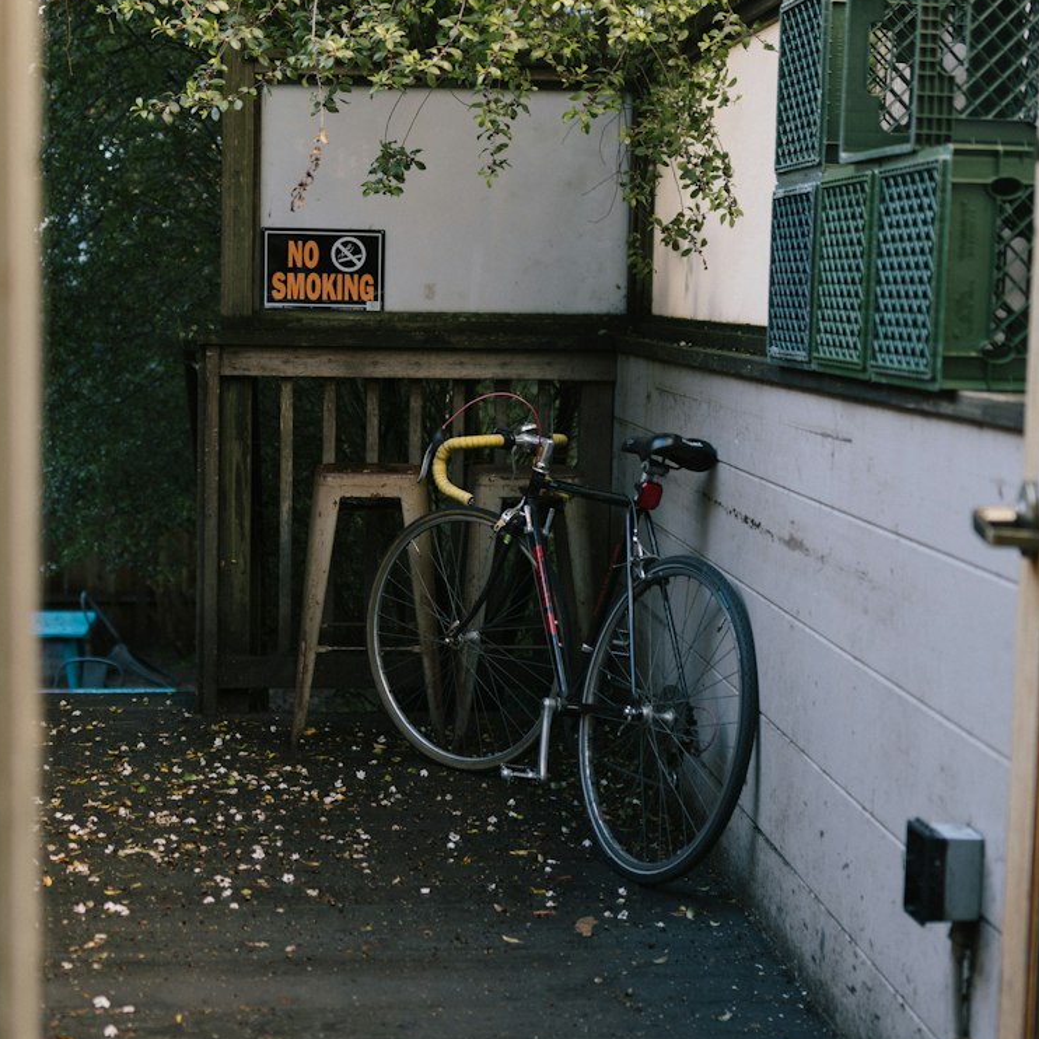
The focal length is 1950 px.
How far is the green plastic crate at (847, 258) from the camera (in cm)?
341.2
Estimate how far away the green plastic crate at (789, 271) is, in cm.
378.3
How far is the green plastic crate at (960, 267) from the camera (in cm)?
288.5
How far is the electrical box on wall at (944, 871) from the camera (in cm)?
263.5
